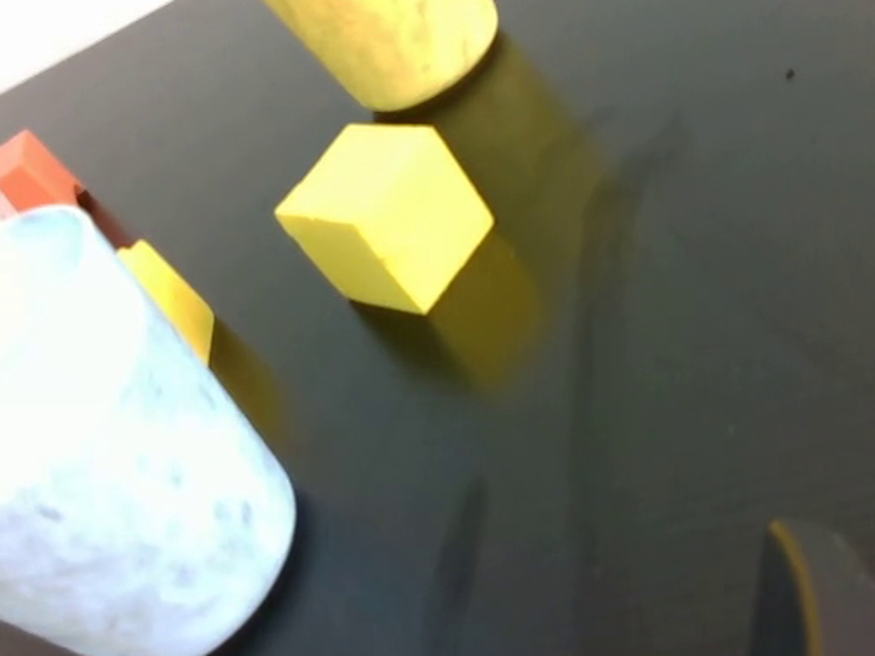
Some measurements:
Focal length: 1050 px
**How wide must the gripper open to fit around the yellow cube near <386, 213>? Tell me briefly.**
About 0.041 meters across.

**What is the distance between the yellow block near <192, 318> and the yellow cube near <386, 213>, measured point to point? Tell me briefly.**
Just about 0.081 meters.

